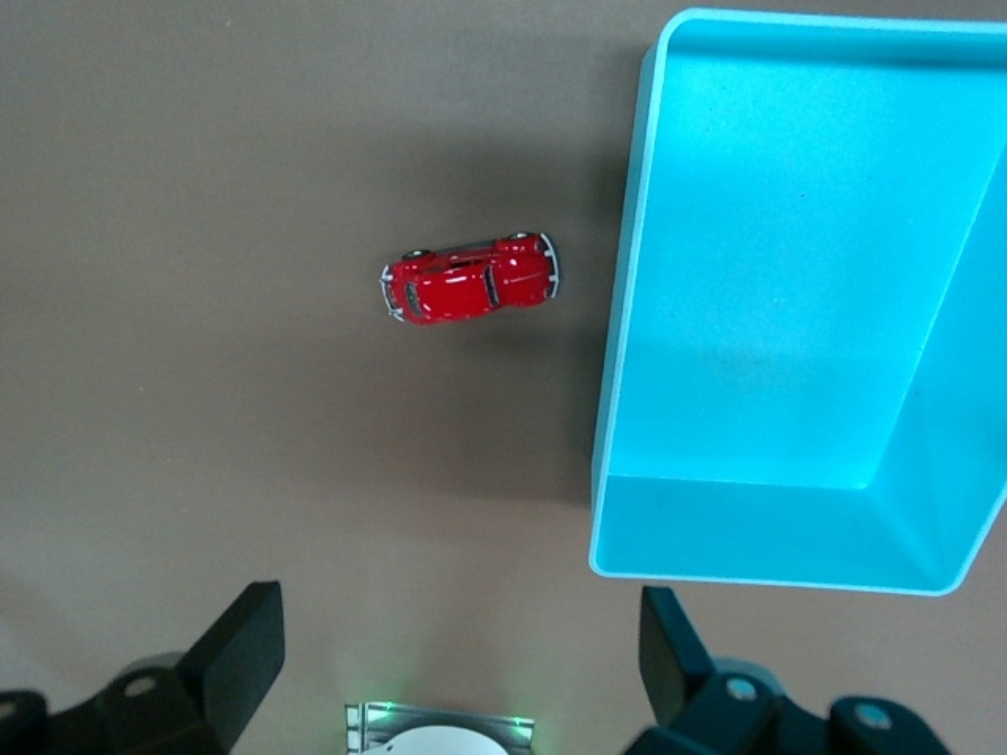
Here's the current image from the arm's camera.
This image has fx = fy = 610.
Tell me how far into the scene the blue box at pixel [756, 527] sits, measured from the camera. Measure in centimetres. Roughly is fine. 43 centimetres
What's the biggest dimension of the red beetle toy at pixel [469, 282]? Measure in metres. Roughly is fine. 0.12 metres
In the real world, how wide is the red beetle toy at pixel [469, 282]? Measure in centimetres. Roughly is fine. 5 centimetres
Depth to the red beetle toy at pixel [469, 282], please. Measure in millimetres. 380 millimetres
